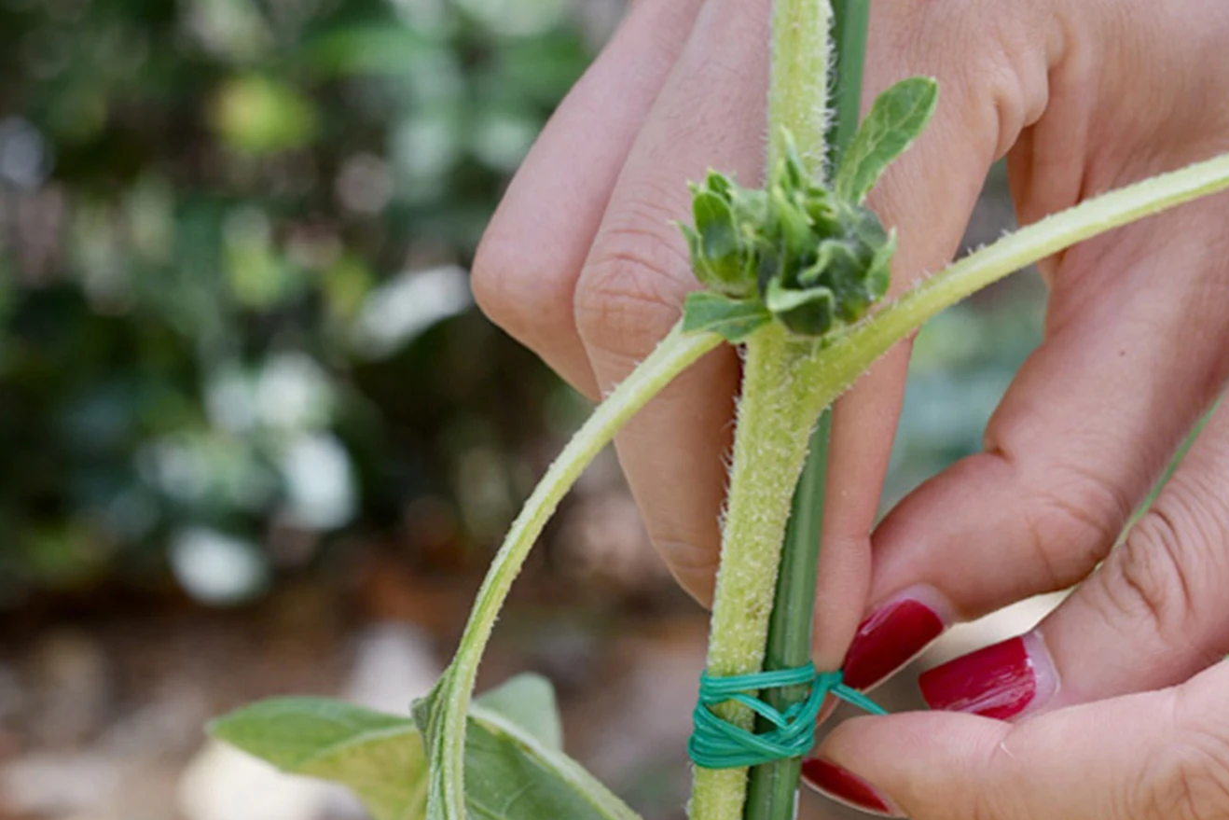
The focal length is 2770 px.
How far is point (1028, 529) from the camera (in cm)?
33.2
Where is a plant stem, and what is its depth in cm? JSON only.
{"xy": [1065, 235], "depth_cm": 27.7}
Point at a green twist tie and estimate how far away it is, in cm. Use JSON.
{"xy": [780, 722], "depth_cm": 30.0}
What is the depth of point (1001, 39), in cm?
31.7
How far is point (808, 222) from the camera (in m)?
0.27
